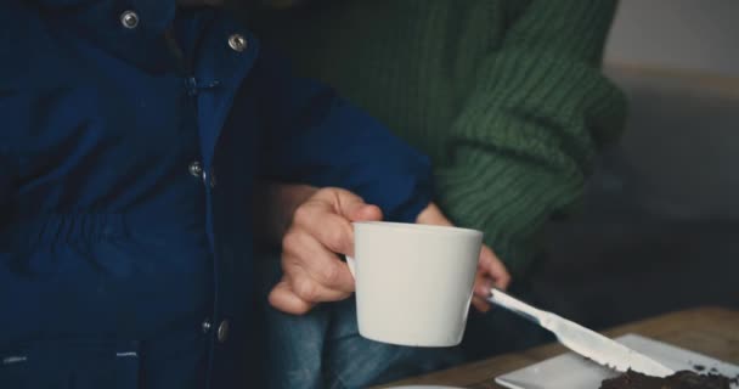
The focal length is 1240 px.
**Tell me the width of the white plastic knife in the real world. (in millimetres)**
19 millimeters.

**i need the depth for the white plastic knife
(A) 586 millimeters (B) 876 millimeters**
B

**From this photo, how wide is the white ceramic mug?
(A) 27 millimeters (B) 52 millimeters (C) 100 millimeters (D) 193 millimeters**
C

